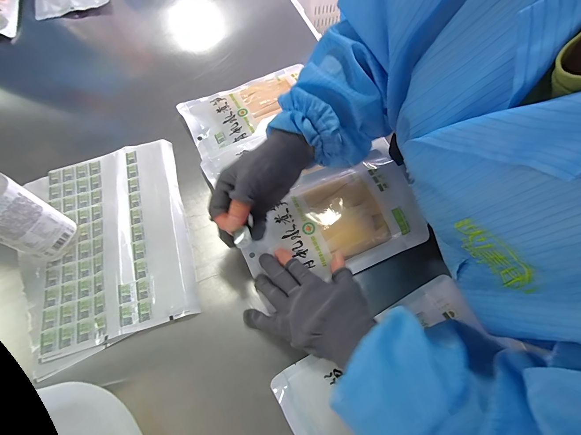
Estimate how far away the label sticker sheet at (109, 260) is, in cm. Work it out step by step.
Edge pixels: (84, 161), (117, 341)
Real size ≈ 25.7 cm
Apparent size = √((117 − 84)² + (341 − 161)²) = 183 px
Focal length ≈ 280 px
Distance = focal length × real size ÷ apparent size = 280 × 25.7 ÷ 183 = 39.3 cm
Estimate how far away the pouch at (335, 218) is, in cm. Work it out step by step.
Edge pixels: (245, 260), (409, 185)
Real size ≈ 25.5 cm
Apparent size = √((409 − 245)² + (260 − 185)²) = 180 px
Distance = focal length × real size ÷ apparent size = 280 × 25.5 ÷ 180 = 39.7 cm
